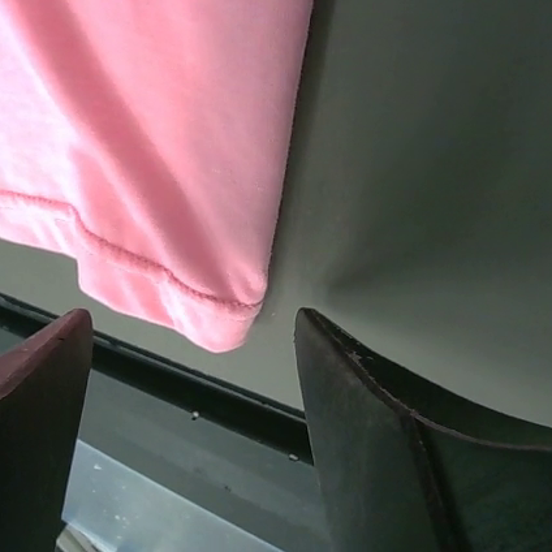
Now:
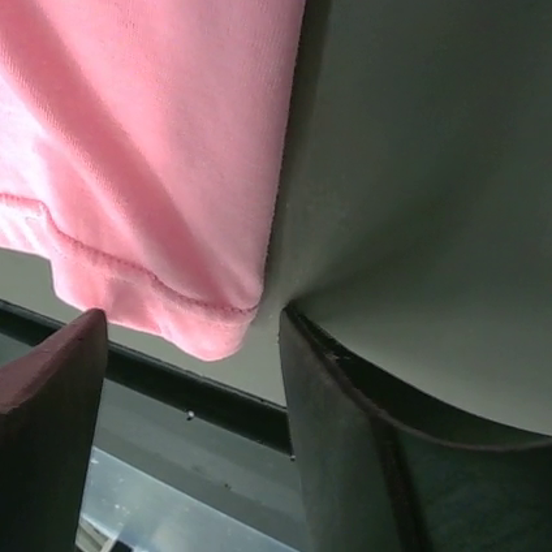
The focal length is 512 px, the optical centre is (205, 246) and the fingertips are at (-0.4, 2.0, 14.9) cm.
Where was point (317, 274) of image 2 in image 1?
[321, 272]
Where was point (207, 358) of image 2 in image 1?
[215, 350]
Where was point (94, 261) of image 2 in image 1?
[117, 257]
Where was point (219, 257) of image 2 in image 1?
[228, 255]
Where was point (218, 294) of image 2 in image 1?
[227, 289]
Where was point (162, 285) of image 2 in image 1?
[176, 281]
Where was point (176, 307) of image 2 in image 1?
[188, 301]
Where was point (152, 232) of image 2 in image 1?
[170, 232]
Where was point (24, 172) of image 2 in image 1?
[57, 177]
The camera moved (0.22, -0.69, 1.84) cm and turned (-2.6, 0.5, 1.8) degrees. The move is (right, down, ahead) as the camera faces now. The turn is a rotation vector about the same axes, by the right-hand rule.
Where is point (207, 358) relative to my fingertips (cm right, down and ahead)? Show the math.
Match in image 1: (215, 350)
Lens distortion: small
Without the rotation = (215, 350) rotated by (2.6, -0.5, -1.8) degrees = (213, 326)
Shift in y = 326 - 358 = -32 px
Pixels from centre = 326 - 246 = 80 px
Depth = (focal length * move down - pixels from centre * move ahead) / shift = (512 * (-0.69) - 80 * 1.84) / (-32) = (-353.28 - 147.2) / (-32) = -500.48 / (-32) = 15.6 cm
Right of the camera = (x - centre x) * depth / focal length = (207 - 205) * 15.6 / 512 = 0.1 cm
Down from the camera = (y - centre y) * depth / focal length = (358 - 246) * 15.6 / 512 = 3.4 cm
Offset = (right, down, depth) - fingertips = (0.1, 3.4, 15.6) - (-0.4, 2.0, 14.9) = (0.5, 1.4, 0.7) cm
Would the fingertips close on that exact spot? maybe
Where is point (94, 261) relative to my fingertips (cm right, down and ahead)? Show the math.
Match in image 1: (117, 257)
Lens distortion: small
Without the rotation = (117, 257) rotated by (2.6, -0.5, -1.8) degrees = (112, 237)
Shift in y = 237 - 261 = -24 px
Pixels from centre = 237 - 246 = -9 px
Depth = (focal length * move down - pixels from centre * move ahead) / shift = (512 * (-0.69) - (-9) * 1.84) / (-24) = (-353.28 - (-16.56)) / (-24) = -336.72 / (-24) = 14.0 cm
Right of the camera = (x - centre x) * depth / focal length = (94 - 205) * 14.0 / 512 = -3.0 cm
Down from the camera = (y - centre y) * depth / focal length = (261 - 246) * 14.0 / 512 = 0.4 cm
Offset = (right, down, depth) - fingertips = (-3.0, 0.4, 14.0) - (-0.4, 2.0, 14.9) = (-2.6, -1.6, -0.9) cm
Would the fingertips close on that exact spot? maybe
